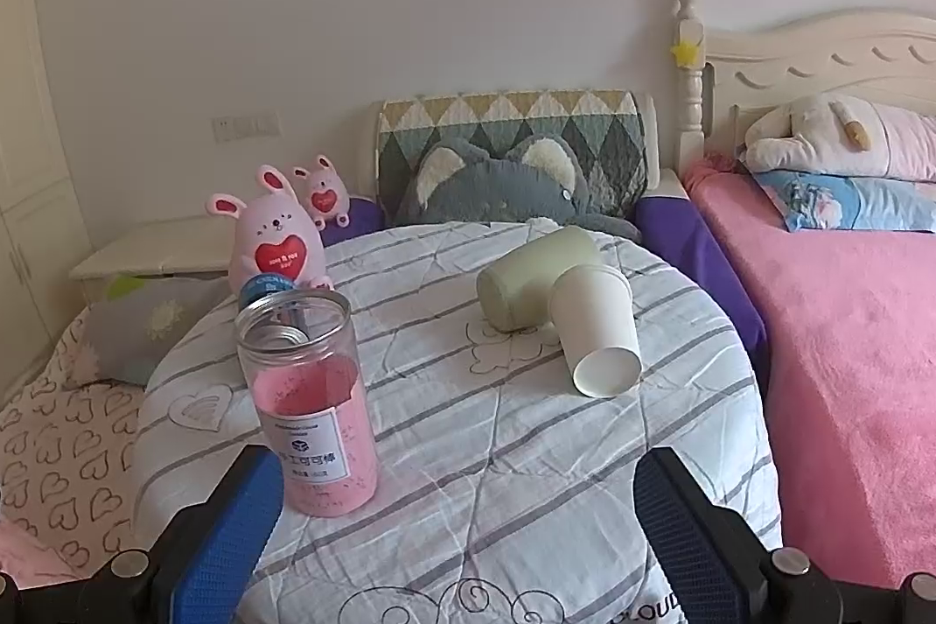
Q1. Suppose the white paper cup is pushed on its right side, camera view. Does it slide toward the pink rabbit toy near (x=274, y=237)?
A1. yes

Q2. Suppose the pink rabbit toy leans over sideways onto the white paper cup. Which side of the pink rabbit toy should be propped, right or left, camera's view?
A2. right

